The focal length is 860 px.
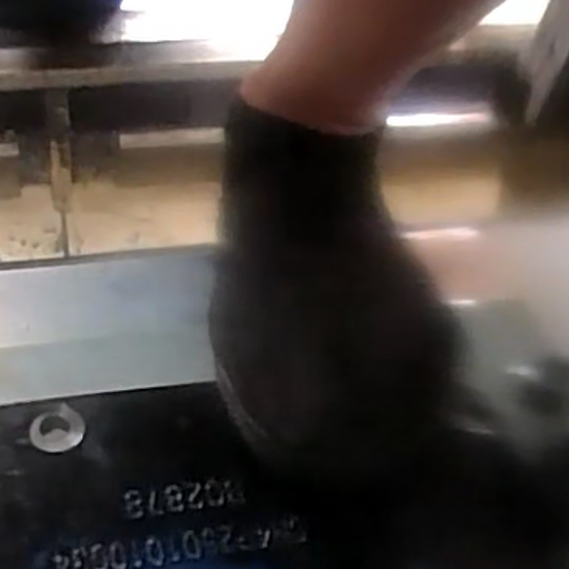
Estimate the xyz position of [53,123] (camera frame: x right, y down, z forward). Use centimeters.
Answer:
(-19.5, -13.6, 72.7)

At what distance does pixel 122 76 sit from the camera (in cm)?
71.2

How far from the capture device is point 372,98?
0.356 metres

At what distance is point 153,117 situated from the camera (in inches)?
31.01

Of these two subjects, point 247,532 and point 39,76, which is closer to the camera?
point 247,532

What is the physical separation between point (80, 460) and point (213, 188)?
0.532 m

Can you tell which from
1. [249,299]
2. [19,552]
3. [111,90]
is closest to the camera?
[19,552]

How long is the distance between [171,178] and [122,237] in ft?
0.241

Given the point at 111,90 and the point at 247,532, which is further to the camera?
the point at 111,90

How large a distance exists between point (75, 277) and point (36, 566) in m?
0.192

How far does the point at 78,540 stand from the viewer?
28.6 cm

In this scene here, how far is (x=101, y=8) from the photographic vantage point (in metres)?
0.698

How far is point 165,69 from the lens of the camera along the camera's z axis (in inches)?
28.40

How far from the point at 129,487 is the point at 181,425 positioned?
3.3 cm

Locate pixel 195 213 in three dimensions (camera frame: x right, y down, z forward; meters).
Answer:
(-0.086, -0.067, 0.823)

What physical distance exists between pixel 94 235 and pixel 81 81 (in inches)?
6.21

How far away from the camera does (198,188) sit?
0.814 m

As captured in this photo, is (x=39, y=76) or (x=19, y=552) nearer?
(x=19, y=552)

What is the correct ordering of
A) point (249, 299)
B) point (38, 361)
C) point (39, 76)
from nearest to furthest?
point (249, 299), point (38, 361), point (39, 76)

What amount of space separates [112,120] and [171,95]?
0.188 ft

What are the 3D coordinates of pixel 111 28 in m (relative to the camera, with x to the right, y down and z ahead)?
(-0.140, -0.204, 0.705)

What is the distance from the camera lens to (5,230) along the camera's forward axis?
78.0 centimetres

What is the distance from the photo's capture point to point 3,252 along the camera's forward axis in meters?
0.786
